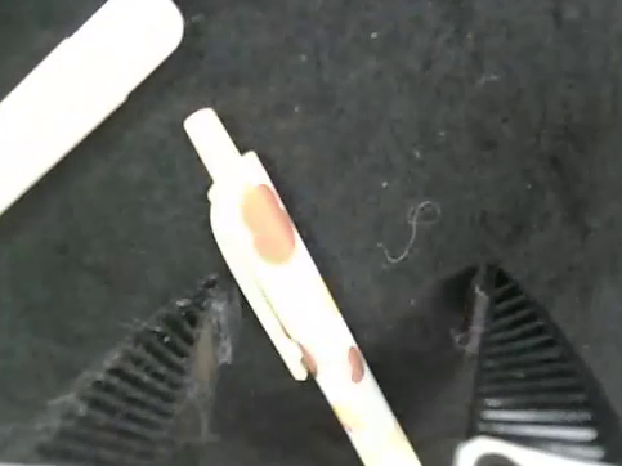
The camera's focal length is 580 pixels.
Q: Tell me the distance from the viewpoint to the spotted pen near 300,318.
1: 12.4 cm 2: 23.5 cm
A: 1
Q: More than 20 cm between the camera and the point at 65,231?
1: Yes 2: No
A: 2
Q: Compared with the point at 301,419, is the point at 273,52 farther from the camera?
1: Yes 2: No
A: 2
